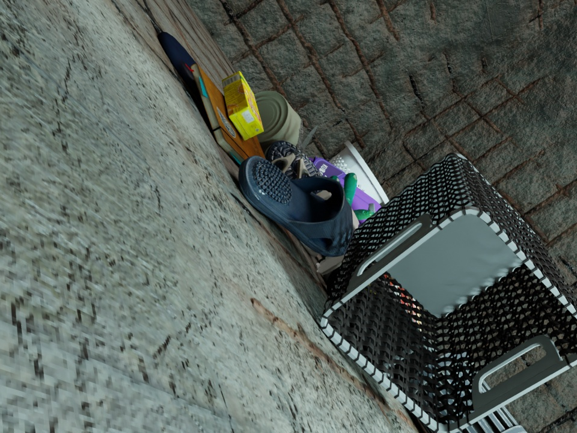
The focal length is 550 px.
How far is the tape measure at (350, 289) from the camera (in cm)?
92.3
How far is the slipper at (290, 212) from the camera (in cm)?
83.0
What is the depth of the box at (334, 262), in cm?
98.3
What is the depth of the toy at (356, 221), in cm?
109.0
